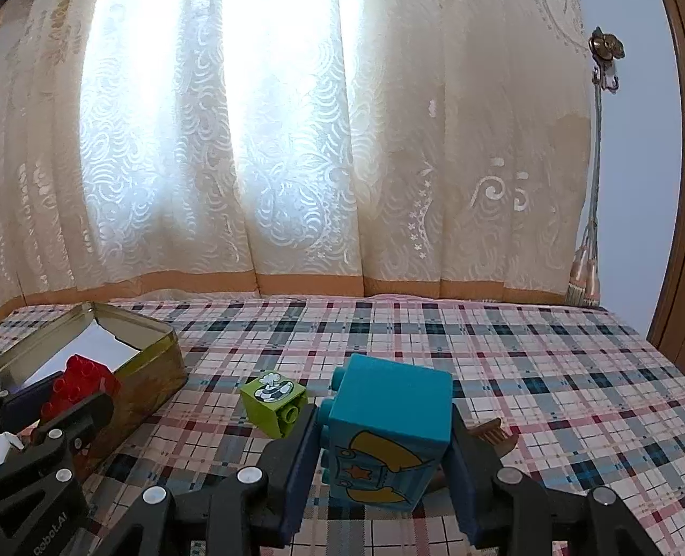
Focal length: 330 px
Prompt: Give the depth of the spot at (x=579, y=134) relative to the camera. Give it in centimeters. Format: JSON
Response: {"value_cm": 32.4}

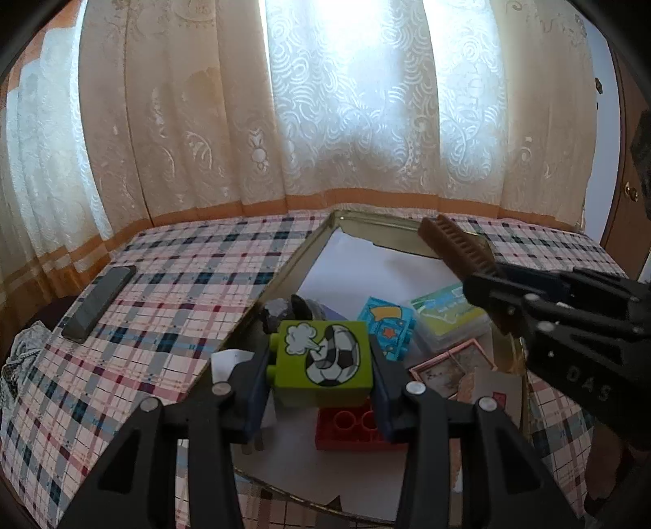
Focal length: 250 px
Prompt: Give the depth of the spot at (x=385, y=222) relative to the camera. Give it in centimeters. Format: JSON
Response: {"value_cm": 29.3}

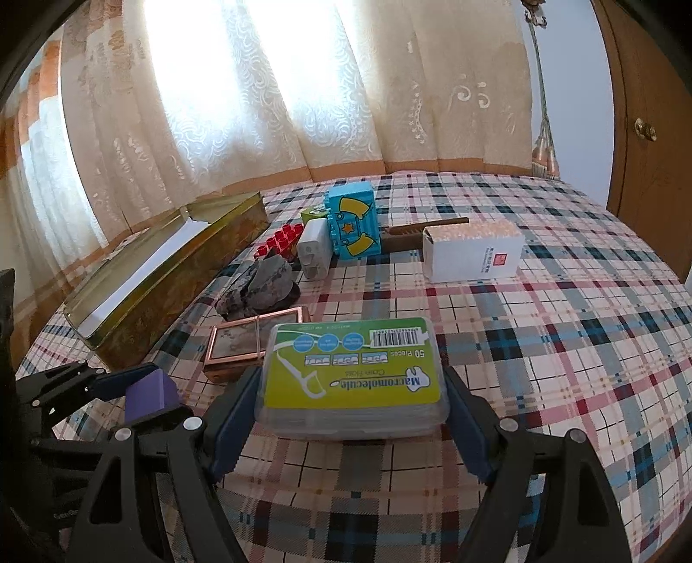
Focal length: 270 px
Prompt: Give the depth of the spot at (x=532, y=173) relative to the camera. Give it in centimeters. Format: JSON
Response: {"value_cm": 40.6}

